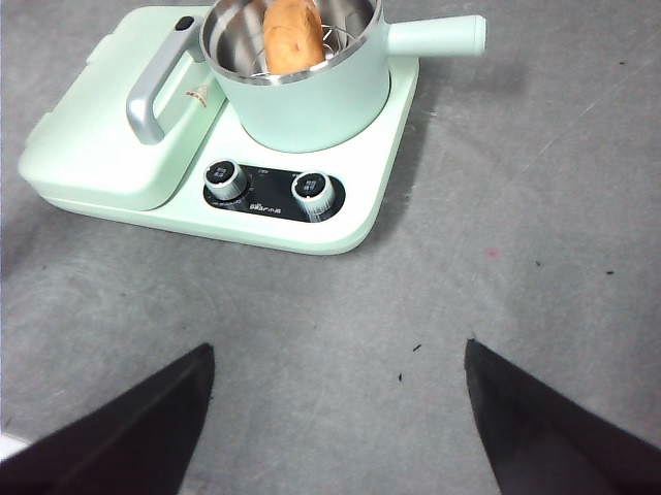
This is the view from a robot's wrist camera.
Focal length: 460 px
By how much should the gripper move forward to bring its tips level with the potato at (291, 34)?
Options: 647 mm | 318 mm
318 mm
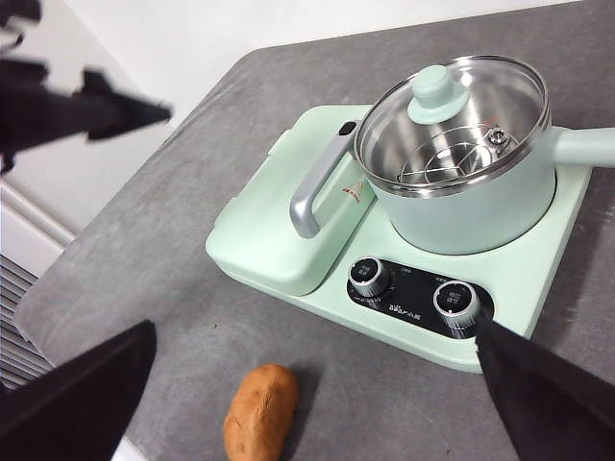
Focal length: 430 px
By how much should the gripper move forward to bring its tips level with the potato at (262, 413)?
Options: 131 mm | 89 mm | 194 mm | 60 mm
194 mm
